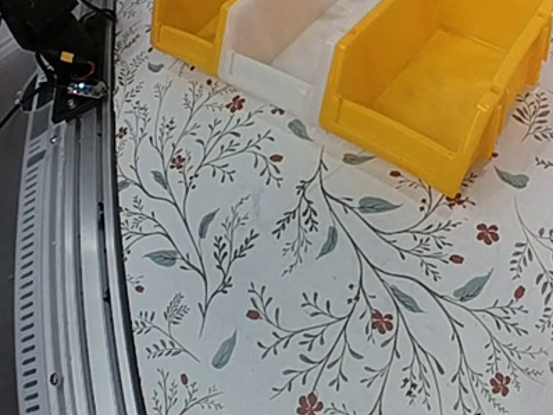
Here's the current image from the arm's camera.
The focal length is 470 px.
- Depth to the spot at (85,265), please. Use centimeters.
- 40.3 cm
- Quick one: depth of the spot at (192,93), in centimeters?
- 46.7 cm
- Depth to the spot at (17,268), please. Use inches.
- 16.9 in
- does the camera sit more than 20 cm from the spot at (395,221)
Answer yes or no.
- yes
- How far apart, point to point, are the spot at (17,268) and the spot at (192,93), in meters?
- 0.253 m
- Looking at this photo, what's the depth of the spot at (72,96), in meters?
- 0.516 m
